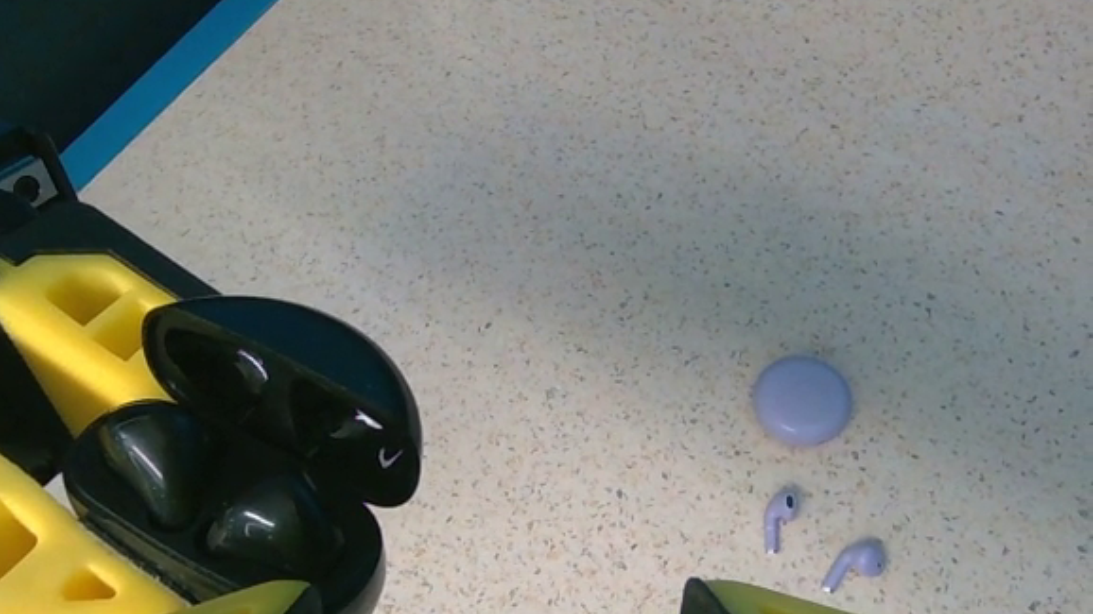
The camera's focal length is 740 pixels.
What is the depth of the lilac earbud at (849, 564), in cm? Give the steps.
Actual size ≈ 2.7 cm
Endpoints: (829, 572), (884, 552)
Apparent size = √((884 − 829)² + (572 − 552)²) = 59 px
Depth = focal length × actual size ÷ apparent size = 740 × 2.7 ÷ 59 = 33.9 cm
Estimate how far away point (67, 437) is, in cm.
14.2
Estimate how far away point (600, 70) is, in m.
0.549
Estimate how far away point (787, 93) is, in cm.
49.9
